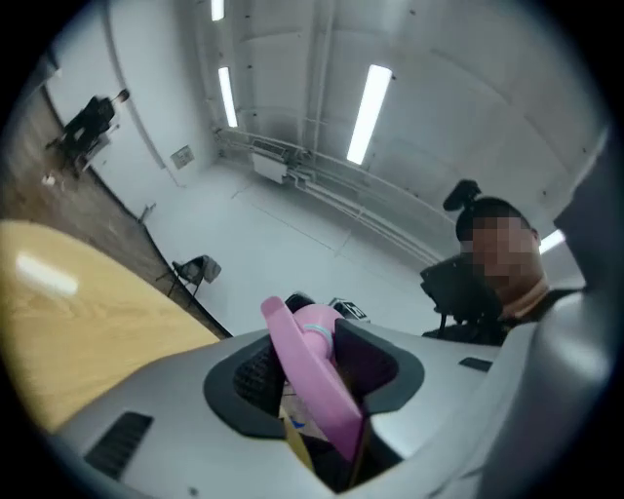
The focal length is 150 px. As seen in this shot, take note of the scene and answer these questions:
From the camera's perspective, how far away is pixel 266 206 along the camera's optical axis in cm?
348.7

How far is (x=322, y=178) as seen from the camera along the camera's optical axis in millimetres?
3650

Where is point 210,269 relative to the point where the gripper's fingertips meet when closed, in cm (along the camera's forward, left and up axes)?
(202.1, 165.5, -30.3)

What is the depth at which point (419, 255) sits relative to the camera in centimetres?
285.5

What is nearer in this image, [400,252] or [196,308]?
[196,308]

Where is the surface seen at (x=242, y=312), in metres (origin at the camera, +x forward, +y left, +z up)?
(2.388, 1.229, -1.165)

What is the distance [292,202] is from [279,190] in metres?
0.569

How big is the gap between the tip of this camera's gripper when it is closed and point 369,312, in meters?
2.859

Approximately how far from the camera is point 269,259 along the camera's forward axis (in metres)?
2.871

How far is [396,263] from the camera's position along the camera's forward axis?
9.710 ft

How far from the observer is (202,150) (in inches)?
142.81

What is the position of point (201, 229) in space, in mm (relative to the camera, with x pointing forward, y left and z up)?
(3092, 2657, 445)

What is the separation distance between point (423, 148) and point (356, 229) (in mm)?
2150

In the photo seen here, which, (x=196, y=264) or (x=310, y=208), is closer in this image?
(x=196, y=264)

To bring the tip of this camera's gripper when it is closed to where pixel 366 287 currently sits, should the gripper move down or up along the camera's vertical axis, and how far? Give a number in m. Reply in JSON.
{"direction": "down", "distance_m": 0.729}

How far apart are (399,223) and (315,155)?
2.611 m

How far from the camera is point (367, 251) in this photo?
10.029ft

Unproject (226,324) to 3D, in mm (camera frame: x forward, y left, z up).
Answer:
(2260, 1504, -1371)

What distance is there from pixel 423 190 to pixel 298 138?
116.74 inches

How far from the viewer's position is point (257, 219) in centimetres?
328.9

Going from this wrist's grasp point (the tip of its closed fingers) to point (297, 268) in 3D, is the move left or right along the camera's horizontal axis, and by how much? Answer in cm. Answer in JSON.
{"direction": "left", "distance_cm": 25.7}

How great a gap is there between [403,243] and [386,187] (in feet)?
4.288

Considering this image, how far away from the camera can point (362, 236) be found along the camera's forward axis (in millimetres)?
3224

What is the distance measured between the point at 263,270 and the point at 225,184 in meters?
2.998

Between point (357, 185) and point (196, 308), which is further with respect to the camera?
point (357, 185)
